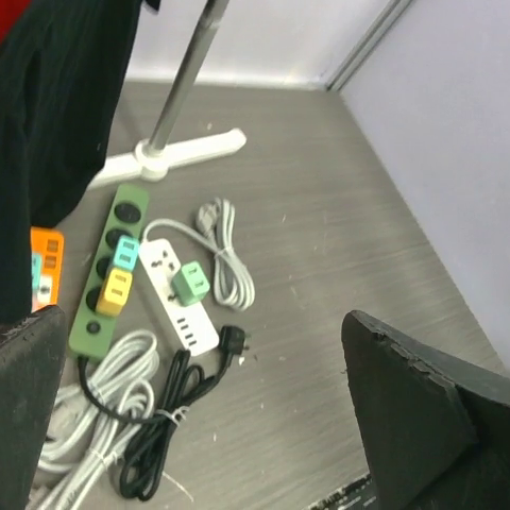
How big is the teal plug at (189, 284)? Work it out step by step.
Actual span ≈ 4.6 cm
Edges: (181, 267), (198, 301)
Span in pixels = √((198 − 181)² + (301 − 267)²) = 38 px
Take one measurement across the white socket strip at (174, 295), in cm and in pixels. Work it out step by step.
Actual span ≈ 16.1 cm
Edges: (146, 241), (204, 352)
Span in pixels = √((204 − 146)² + (352 − 241)²) = 125 px
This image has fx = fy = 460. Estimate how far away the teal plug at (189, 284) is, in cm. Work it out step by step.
Depth = focal length × actual span ÷ span in pixels = 460 × 4.6 ÷ 38 = 55.7 cm
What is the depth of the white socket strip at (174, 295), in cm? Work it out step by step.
Depth = focal length × actual span ÷ span in pixels = 460 × 16.1 ÷ 125 = 59.2 cm
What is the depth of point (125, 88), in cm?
76.2
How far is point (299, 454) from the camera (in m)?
0.575
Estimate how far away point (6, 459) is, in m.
0.104
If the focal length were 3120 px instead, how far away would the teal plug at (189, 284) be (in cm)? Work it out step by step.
Depth = focal length × actual span ÷ span in pixels = 3120 × 4.6 ÷ 38 = 377.7 cm
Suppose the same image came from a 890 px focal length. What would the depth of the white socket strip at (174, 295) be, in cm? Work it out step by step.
Depth = focal length × actual span ÷ span in pixels = 890 × 16.1 ÷ 125 = 114.6 cm
